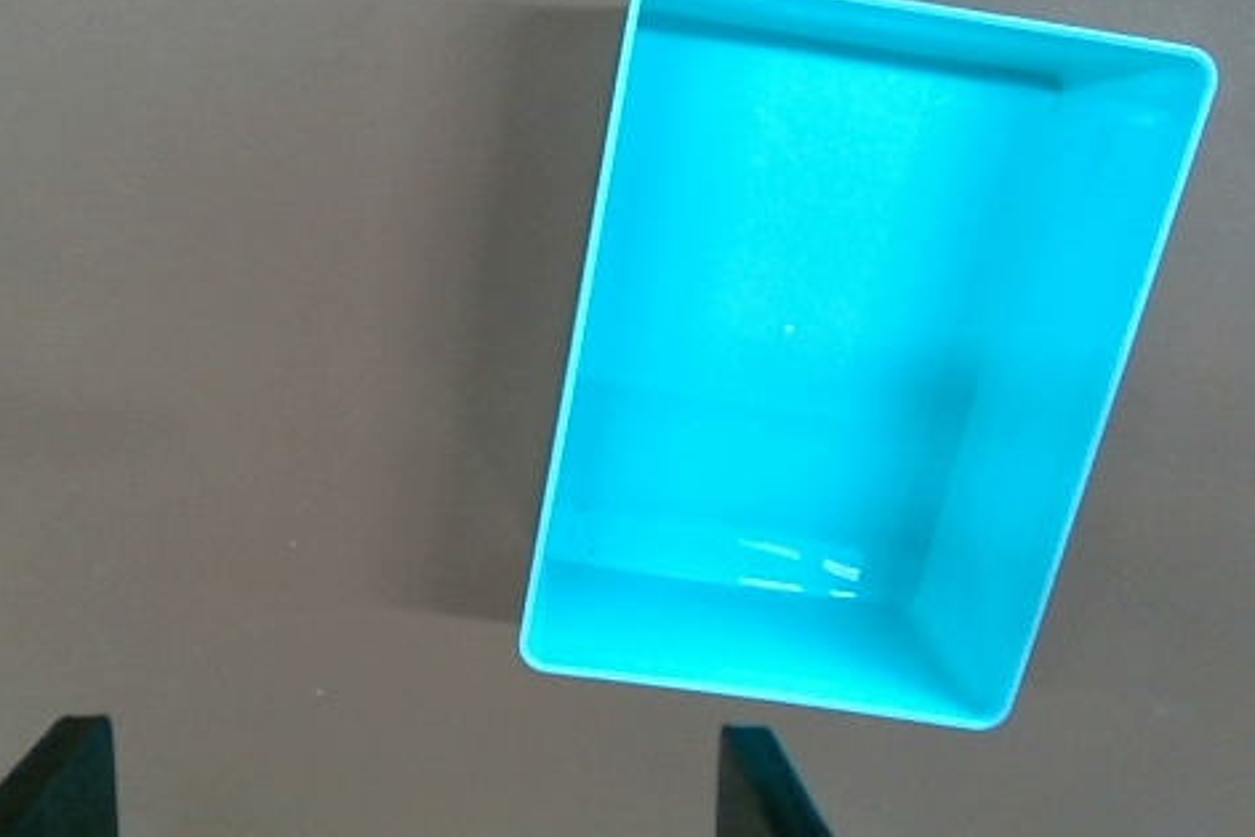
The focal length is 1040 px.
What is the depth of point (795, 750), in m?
0.618
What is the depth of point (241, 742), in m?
0.623
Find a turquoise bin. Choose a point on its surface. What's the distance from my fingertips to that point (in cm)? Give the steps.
Where the fingertips would meet: pixel (426, 747), depth ≈ 16.4 cm
Turquoise bin: pixel (875, 246), depth ≈ 53.5 cm
Forward = object depth - fingertip depth = 53.5 - 16.4 = 37.1 cm
Right of the fingertips ≈ 20.9 cm
Down from the fingertips ≈ -12.5 cm
Distance = sqrt(forward^2 + right^2 + down^2) = sqrt(37.1^2 + 20.9^2 + (-12.5)^2) = 44.4 cm
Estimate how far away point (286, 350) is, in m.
0.556
